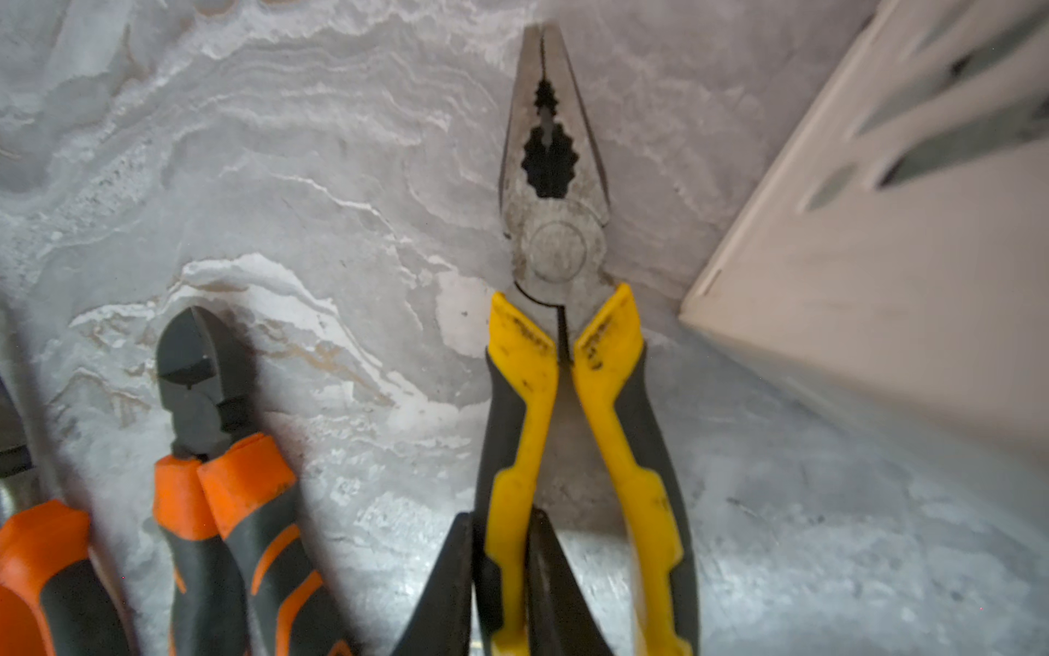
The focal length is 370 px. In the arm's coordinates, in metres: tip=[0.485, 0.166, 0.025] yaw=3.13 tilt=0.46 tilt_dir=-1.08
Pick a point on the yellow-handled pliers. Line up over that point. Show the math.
Yellow-handled pliers: at (566, 317)
Going straight down, the gripper lands at: (507, 533)
Offset right in the picture ≈ 0.014 m
Offset up in the picture ≈ 0.053 m
Picture right, in the arm's axes = (cos(yaw), sin(yaw)) = (cos(3.13), sin(3.13)) = (-1.000, 0.012)
Picture up, in the arm's axes = (-sin(yaw), cos(yaw)) = (-0.012, -1.000)
Move = offset right × picture right + offset up × picture up = 0.014 × (-1.000, 0.012) + 0.053 × (-0.012, -1.000) = (-0.015, -0.053) m
New position = tip + move = (0.485, 0.166) + (-0.015, -0.053) = (0.470, 0.113) m
Distance to move = √((-0.015)² + (-0.053)²) = 0.055 m
Lined up to begin with (within 0.02 m)? 0.055 ≥ 0.02, so no
